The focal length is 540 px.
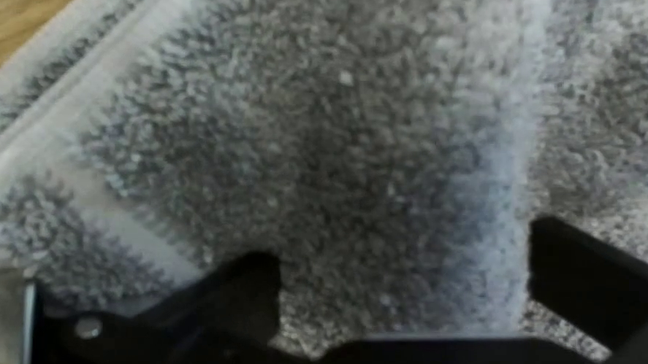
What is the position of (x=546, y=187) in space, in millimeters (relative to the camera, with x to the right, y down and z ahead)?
(70, 1, 174)

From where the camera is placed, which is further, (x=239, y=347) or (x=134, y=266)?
(x=134, y=266)

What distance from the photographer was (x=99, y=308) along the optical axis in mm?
98

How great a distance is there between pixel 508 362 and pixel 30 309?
0.280 feet

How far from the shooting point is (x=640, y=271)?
0.400 ft

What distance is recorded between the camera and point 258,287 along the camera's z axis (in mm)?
129

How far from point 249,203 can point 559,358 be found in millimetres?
80

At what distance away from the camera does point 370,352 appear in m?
0.087

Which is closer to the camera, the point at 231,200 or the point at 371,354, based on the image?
the point at 371,354

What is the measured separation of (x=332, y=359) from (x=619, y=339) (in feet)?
0.153

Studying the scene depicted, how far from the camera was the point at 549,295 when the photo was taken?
0.491ft

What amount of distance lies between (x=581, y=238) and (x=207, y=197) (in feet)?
0.306

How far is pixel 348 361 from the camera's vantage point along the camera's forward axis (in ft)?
0.268

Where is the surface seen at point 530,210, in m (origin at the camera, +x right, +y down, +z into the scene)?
(0.062, 0.009, 0.168)

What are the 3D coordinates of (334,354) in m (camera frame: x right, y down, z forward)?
(0.002, 0.027, 0.085)

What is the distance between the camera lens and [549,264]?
150 mm

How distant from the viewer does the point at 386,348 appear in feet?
0.301

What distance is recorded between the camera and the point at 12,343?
3.59 inches
